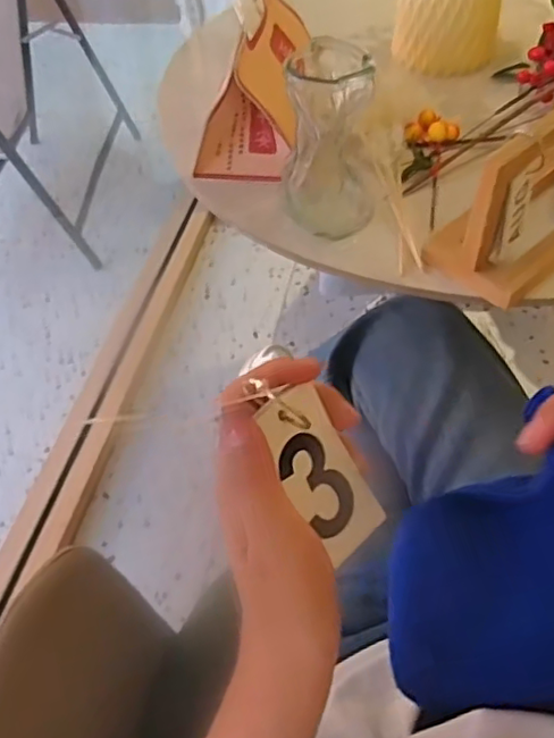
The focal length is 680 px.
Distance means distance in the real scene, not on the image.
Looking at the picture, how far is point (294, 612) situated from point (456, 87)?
0.673 meters

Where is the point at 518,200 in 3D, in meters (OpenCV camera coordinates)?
(0.181, -0.127, 0.499)

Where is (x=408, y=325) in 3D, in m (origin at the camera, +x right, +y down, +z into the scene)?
(0.118, -0.040, 0.608)

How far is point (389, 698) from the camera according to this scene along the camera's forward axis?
415mm

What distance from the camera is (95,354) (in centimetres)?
145.4

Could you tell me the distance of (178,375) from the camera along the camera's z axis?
140.3cm

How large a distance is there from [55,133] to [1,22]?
0.415 meters

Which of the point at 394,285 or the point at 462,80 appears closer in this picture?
the point at 394,285

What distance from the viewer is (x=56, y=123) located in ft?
6.714

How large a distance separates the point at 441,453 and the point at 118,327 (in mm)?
1066

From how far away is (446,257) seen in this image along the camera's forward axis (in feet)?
1.754

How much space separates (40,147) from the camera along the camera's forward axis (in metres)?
2.034

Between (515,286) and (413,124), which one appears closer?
(515,286)

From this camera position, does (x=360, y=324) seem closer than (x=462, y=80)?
Yes

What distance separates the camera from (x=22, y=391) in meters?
1.397

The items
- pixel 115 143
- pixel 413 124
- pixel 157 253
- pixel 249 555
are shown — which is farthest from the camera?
pixel 115 143

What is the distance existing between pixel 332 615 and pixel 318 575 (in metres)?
0.018

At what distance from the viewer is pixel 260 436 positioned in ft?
0.880

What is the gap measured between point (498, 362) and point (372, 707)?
1.040ft

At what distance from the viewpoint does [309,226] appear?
1.903ft

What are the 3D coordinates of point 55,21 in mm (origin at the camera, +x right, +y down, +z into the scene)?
(-626, -980, 1824)

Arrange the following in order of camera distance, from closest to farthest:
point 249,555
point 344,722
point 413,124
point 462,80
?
point 249,555 < point 344,722 < point 413,124 < point 462,80

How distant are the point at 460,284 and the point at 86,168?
58.55 inches
